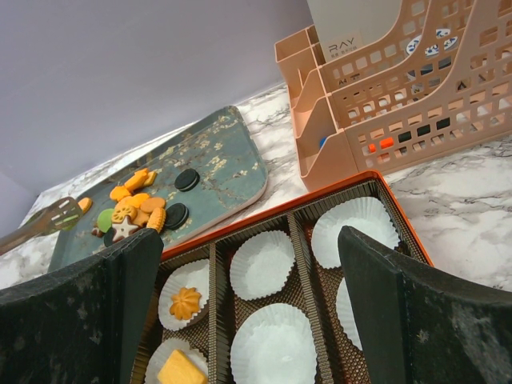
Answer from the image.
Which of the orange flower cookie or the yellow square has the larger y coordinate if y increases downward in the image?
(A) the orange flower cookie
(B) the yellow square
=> (B)
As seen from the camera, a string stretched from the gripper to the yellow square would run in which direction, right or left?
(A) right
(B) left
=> (B)
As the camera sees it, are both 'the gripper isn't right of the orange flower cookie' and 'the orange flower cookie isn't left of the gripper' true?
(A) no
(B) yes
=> (A)
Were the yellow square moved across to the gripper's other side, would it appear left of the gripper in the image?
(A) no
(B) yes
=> (A)
